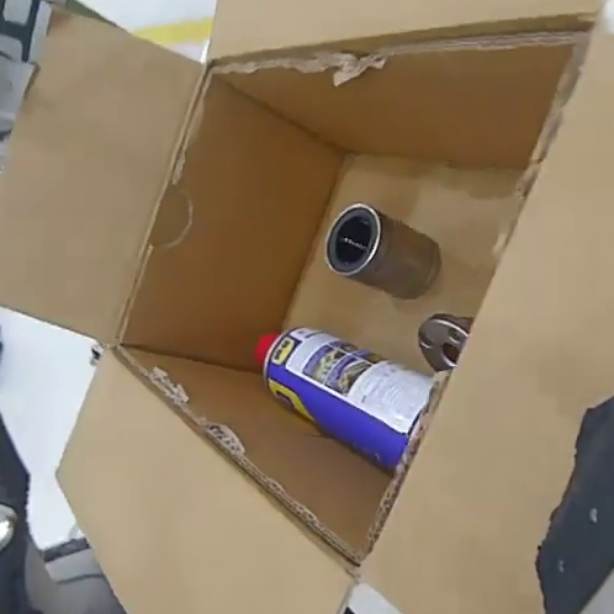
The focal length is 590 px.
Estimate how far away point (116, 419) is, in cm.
43.6
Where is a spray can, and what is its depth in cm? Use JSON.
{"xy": [366, 401], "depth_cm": 38.2}
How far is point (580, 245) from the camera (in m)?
0.204
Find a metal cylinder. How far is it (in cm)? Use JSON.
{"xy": [377, 252], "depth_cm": 39.8}
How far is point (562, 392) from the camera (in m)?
0.199
